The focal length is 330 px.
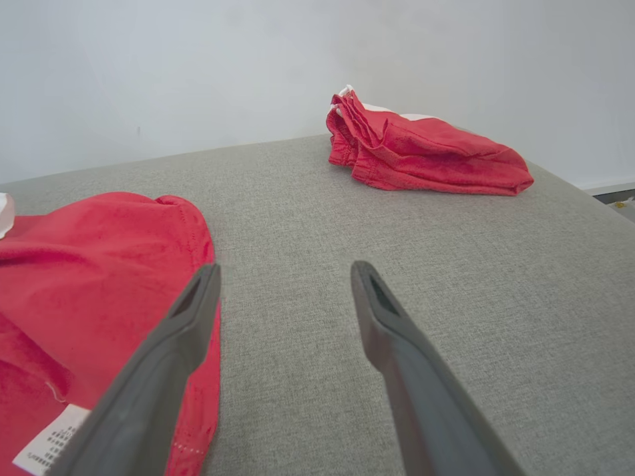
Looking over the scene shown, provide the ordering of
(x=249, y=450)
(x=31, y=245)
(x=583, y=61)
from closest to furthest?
1. (x=249, y=450)
2. (x=31, y=245)
3. (x=583, y=61)

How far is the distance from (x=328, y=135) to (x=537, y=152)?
0.564 m

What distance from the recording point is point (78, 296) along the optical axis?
16.5cm

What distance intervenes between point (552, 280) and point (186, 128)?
0.544m

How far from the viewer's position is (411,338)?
8.1 centimetres

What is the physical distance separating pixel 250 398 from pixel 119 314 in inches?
3.20

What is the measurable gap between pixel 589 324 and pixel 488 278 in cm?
5.8

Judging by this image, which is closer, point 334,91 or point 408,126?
point 408,126

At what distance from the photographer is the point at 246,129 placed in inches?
22.48

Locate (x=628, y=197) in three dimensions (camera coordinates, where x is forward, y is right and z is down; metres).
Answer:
(0.901, 0.833, -0.107)

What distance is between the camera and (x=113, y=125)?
517 millimetres

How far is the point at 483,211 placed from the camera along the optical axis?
0.909 feet

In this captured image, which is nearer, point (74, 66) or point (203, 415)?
point (203, 415)

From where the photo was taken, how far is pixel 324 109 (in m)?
0.583

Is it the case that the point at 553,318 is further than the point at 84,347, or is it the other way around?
the point at 553,318

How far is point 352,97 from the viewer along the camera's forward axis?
1.166 ft

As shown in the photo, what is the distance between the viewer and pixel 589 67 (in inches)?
25.46

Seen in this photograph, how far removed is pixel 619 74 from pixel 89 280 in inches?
37.70

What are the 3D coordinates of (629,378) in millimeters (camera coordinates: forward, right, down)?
(171, 160, 72)

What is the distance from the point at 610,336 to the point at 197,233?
0.260 metres

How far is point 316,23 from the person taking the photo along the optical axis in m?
0.503

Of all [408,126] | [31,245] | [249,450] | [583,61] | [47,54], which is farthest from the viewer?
[583,61]

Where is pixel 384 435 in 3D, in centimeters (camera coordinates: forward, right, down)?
(15.0, 3.0, 8.9)
